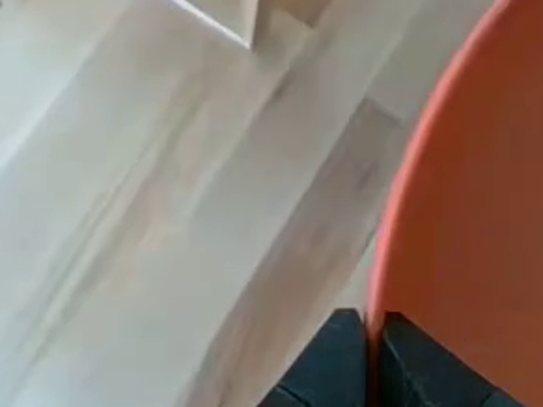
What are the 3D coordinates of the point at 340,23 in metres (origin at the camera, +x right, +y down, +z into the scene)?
(0.040, -0.103, 0.350)

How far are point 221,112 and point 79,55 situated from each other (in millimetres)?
80

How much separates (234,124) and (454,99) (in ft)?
0.738

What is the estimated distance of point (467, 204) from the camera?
11.9 centimetres

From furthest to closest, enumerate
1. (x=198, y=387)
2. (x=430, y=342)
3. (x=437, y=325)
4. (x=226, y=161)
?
(x=226, y=161)
(x=198, y=387)
(x=437, y=325)
(x=430, y=342)

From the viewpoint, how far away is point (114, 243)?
314 millimetres

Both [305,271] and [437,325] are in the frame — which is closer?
[437,325]

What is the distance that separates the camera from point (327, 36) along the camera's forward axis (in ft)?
1.140

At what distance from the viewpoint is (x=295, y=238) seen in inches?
12.66

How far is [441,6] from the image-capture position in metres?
0.358

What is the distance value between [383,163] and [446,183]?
220 mm

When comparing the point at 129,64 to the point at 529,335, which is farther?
the point at 129,64

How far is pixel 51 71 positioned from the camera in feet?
1.083

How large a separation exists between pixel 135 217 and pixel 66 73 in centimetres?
8.5

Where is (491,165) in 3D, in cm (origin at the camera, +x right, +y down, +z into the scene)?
(4.5, -0.8, 12.1)

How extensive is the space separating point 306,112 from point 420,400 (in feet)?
0.903

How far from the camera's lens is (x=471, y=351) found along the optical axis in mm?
121

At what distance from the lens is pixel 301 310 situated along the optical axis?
313mm

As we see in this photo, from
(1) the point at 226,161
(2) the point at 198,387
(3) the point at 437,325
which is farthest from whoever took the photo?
(1) the point at 226,161

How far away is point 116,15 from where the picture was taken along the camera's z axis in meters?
0.340

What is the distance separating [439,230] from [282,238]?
20.6cm

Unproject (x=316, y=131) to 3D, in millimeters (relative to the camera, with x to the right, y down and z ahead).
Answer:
(25, -39, 335)
